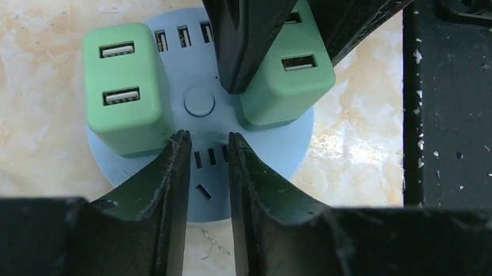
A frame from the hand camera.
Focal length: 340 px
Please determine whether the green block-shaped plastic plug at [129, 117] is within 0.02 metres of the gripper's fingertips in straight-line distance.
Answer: No.
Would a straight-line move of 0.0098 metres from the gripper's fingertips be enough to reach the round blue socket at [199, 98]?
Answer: No.
